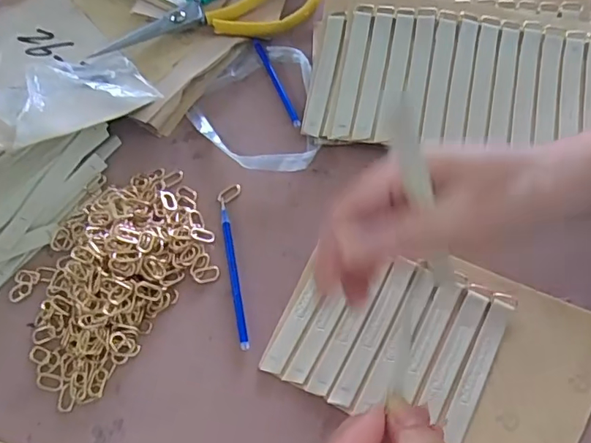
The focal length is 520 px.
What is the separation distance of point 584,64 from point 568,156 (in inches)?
6.92

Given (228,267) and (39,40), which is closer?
(228,267)

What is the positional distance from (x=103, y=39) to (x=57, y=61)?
4.1 cm

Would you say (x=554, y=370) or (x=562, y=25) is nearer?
(x=554, y=370)

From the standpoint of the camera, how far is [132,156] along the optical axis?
403 mm

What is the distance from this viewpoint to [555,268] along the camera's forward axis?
1.099 feet

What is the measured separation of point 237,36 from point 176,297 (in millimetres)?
221

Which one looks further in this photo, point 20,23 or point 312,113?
point 20,23

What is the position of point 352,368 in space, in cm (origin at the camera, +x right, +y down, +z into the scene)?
(3.5, 8.9, 31.4)

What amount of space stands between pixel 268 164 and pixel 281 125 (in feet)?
0.14

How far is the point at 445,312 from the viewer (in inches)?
12.57

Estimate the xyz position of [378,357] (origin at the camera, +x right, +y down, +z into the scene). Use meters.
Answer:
(0.051, 0.084, 0.315)

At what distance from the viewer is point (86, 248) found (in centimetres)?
34.9

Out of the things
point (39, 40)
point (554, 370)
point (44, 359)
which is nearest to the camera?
point (554, 370)

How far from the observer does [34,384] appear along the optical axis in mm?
334

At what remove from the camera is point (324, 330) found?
32.6 centimetres

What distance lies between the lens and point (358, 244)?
23.9cm

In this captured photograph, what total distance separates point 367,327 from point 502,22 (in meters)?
0.24

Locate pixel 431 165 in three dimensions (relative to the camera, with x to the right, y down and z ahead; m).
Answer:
(0.063, -0.026, 0.236)

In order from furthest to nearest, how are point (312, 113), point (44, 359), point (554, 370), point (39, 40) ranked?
point (39, 40), point (312, 113), point (44, 359), point (554, 370)

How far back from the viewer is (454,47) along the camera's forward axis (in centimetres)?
37.6

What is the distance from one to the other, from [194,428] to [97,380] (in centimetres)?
7.1

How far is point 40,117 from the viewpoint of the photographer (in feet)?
1.17
